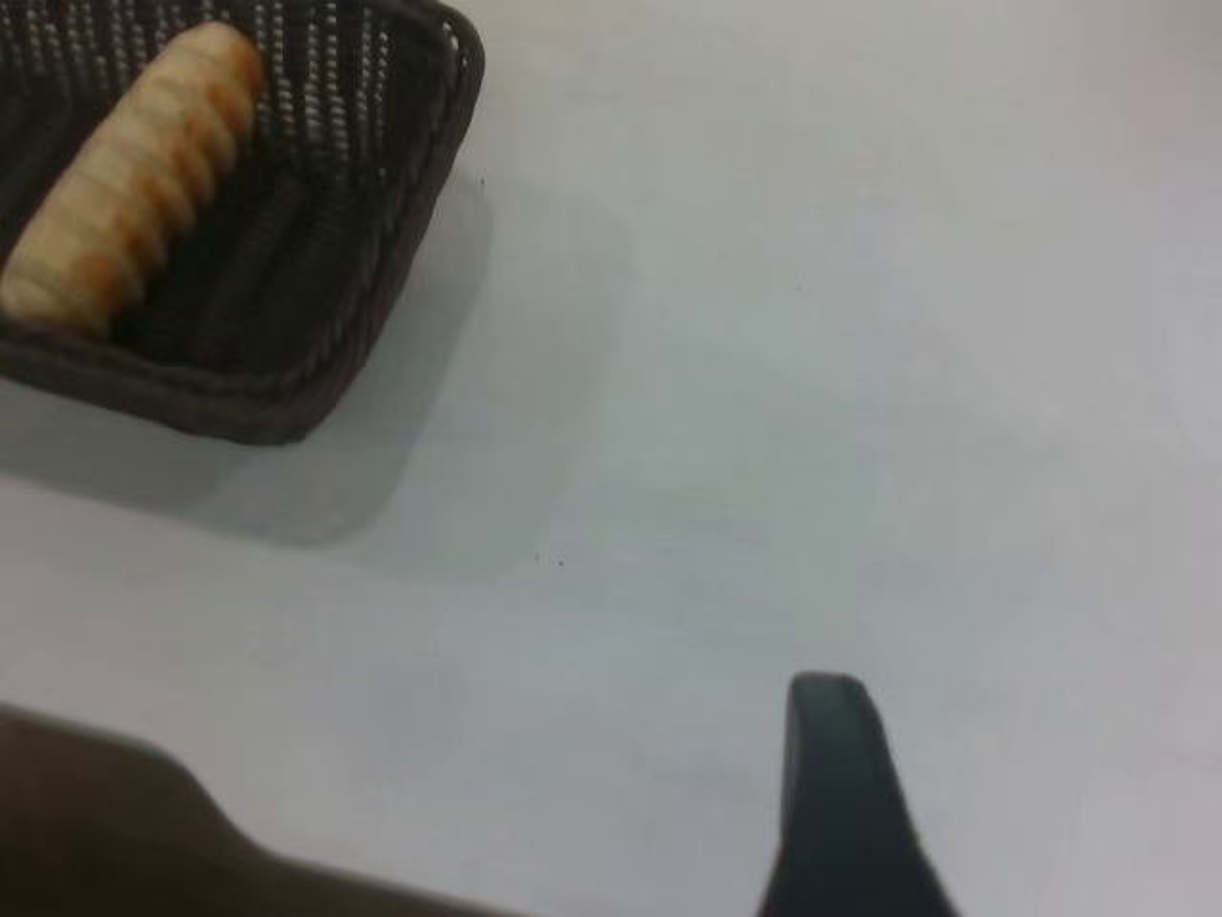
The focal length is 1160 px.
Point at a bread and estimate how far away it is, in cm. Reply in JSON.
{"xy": [138, 186], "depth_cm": 43.2}
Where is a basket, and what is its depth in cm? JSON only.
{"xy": [264, 314], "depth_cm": 48.7}
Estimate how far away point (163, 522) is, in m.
0.452
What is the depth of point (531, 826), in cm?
41.2
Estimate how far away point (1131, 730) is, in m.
0.449
